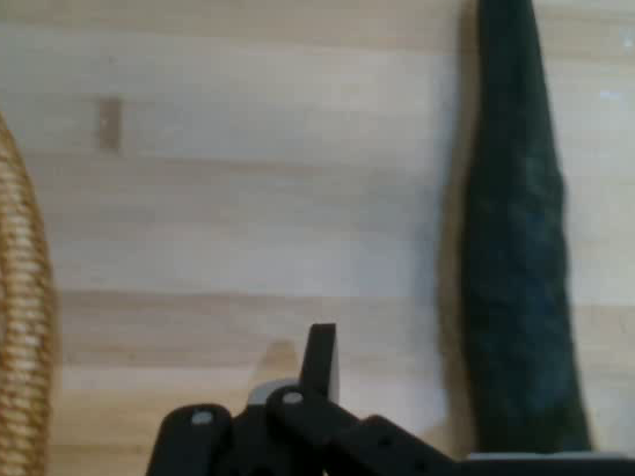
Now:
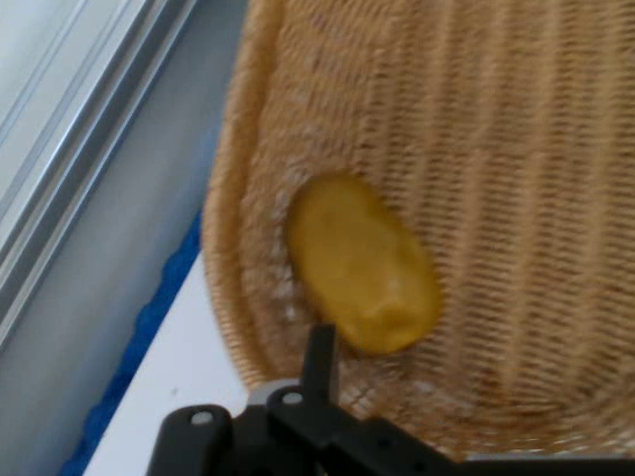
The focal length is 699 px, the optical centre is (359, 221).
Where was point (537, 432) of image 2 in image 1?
out of view
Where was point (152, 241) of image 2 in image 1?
out of view
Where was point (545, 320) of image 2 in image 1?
out of view
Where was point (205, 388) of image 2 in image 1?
out of view
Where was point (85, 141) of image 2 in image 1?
out of view
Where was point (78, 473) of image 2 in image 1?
out of view
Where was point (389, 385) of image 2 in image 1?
out of view
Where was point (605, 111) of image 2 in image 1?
out of view
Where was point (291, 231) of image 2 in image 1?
out of view
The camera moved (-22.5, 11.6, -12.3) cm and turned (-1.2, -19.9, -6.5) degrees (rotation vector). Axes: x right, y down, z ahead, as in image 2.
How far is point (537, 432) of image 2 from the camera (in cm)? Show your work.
In image 1: out of view, so can't triangulate
Estimated depth ~ 33.0 cm
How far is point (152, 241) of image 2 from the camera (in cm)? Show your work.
In image 1: out of view, so can't triangulate
Estimated depth ~ 62.9 cm
